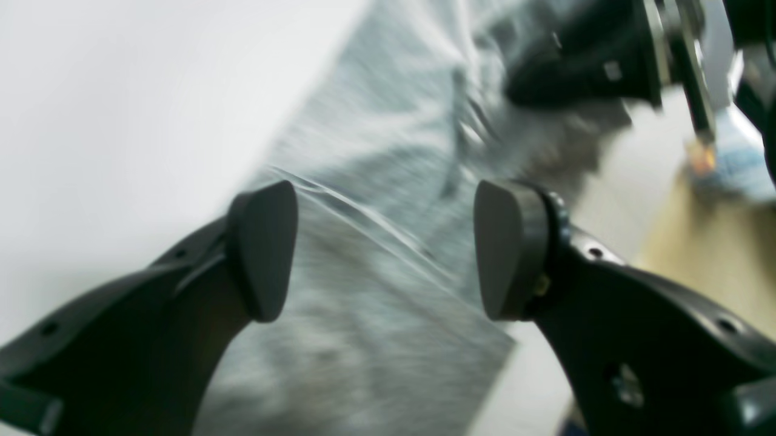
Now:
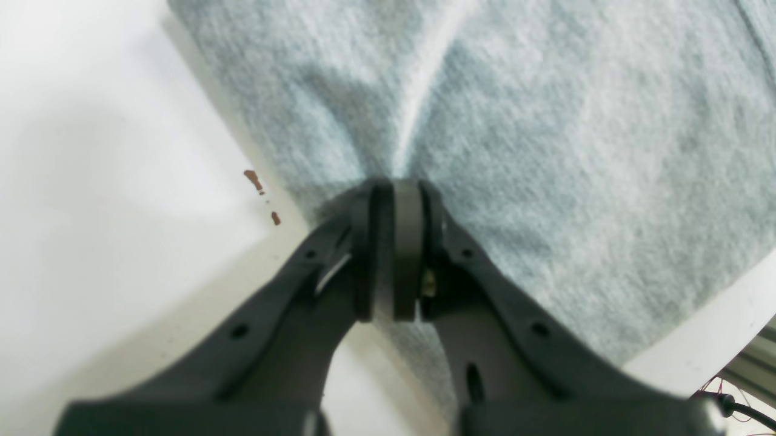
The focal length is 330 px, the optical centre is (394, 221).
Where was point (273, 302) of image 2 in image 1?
on the gripper
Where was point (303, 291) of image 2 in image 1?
on the gripper
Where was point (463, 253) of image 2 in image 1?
on the gripper
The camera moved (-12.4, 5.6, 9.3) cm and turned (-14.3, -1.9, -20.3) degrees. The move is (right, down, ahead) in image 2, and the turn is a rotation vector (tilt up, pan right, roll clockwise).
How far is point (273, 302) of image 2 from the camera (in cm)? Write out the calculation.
Same point in image 1: it moves with the camera, so can't triangulate
Depth ~ 6.9 cm
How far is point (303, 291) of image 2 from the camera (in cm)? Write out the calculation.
Same point in image 1: it moves with the camera, so can't triangulate
Depth ~ 7.4 cm
